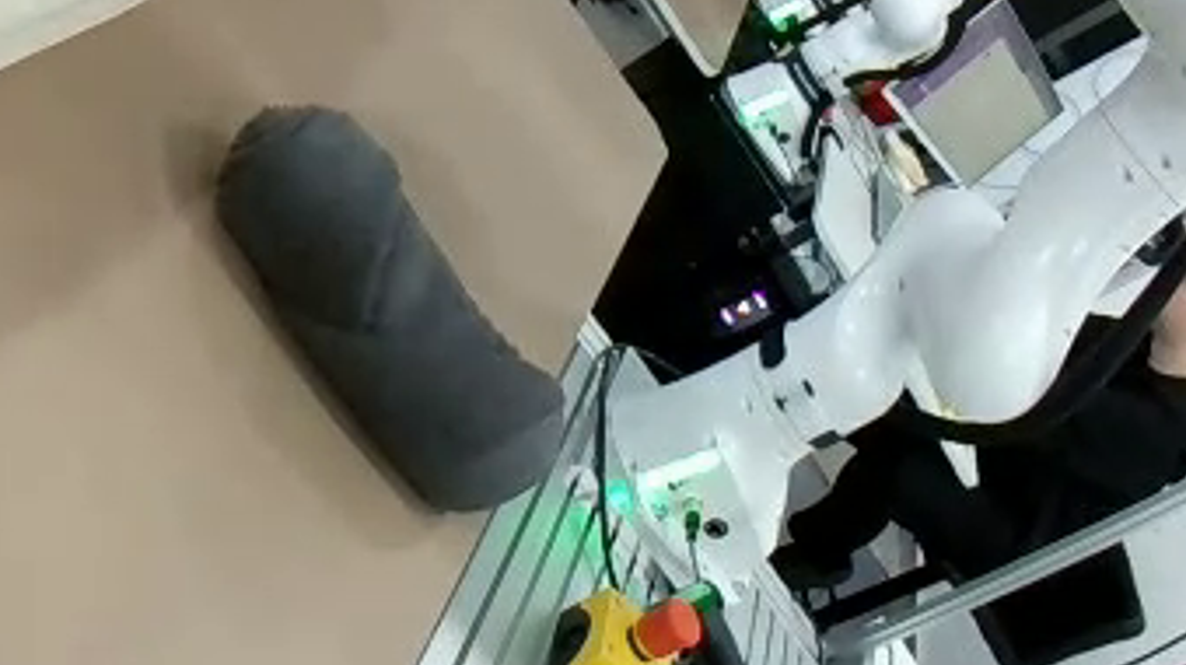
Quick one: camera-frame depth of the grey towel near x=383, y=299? approx. 55.5 centimetres
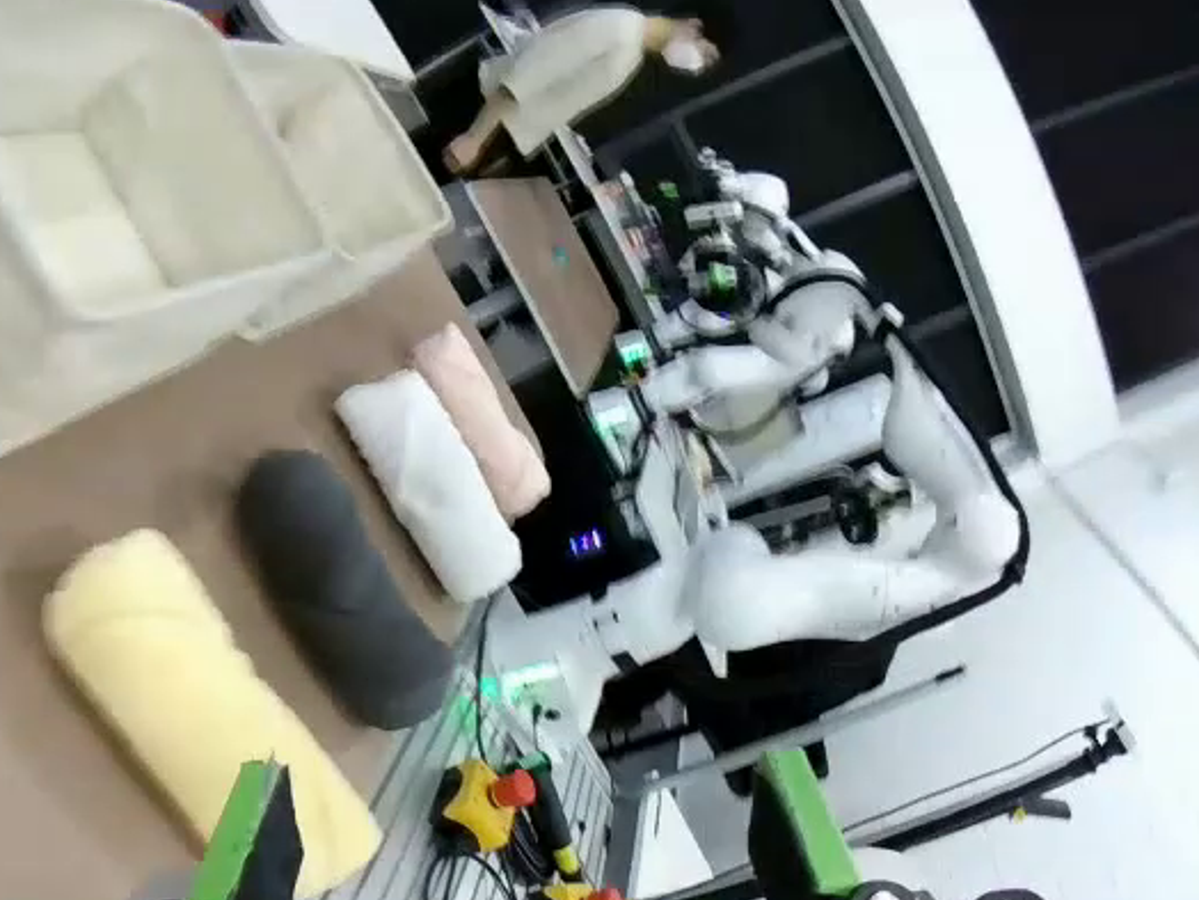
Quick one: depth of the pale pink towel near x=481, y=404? approx. 86.7 centimetres
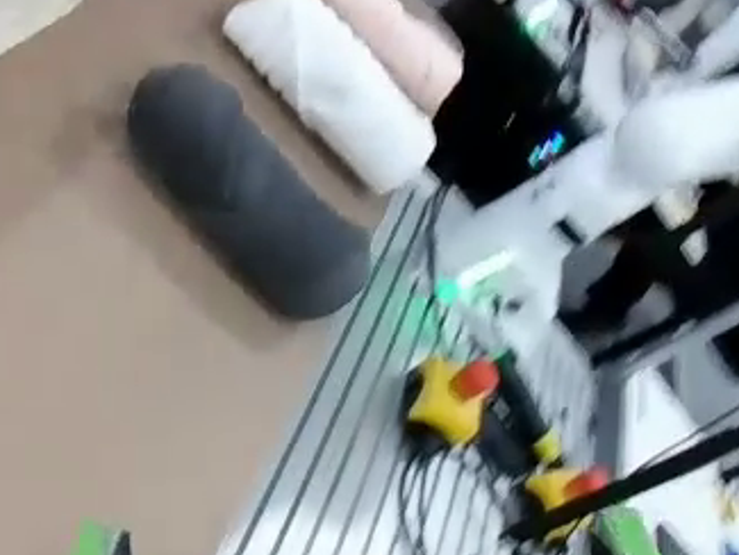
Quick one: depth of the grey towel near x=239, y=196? approx. 54.6 centimetres
